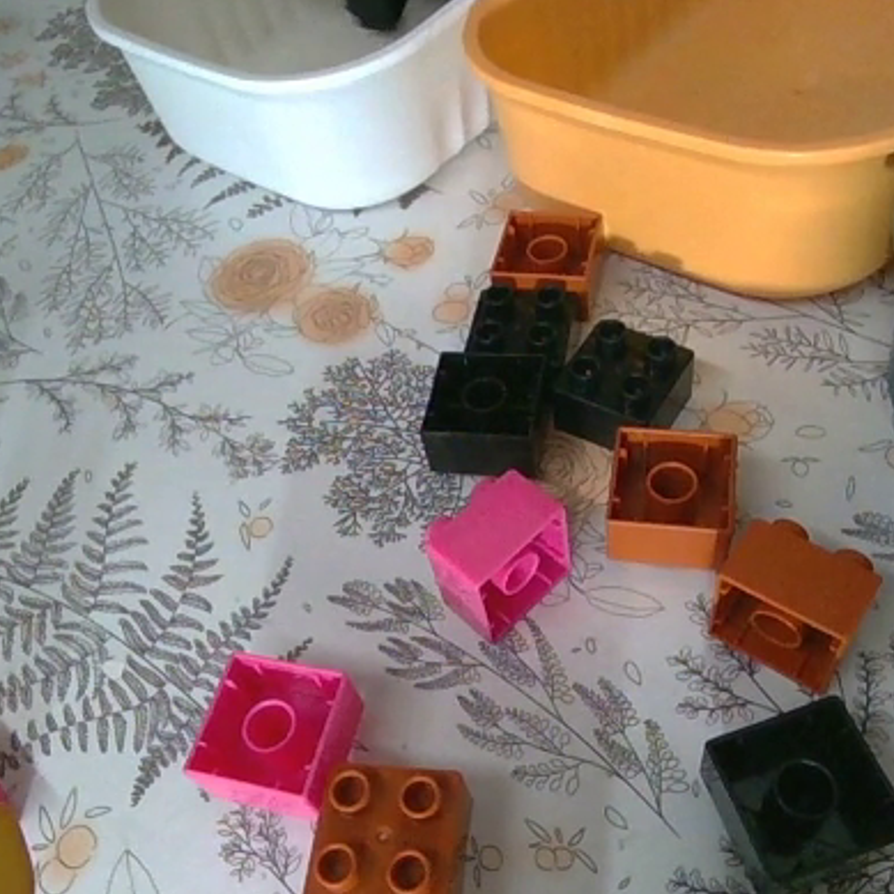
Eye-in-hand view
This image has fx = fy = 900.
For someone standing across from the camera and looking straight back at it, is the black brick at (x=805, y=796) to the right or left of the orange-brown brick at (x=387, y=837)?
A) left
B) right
A) left
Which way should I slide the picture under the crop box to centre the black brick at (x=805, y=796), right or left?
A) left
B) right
A) left
